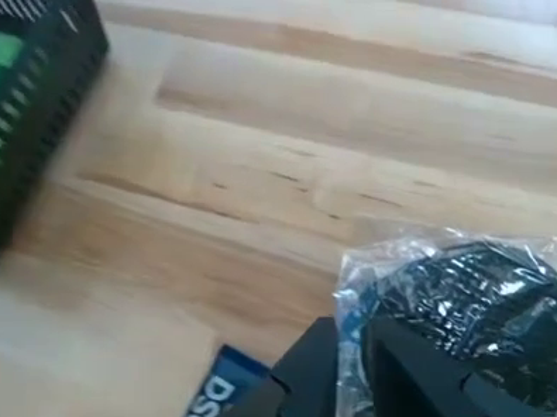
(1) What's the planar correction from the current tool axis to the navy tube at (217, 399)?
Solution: Left: 1.9 in, then down: 2.4 in.
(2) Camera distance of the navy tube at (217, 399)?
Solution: 7.0 in.
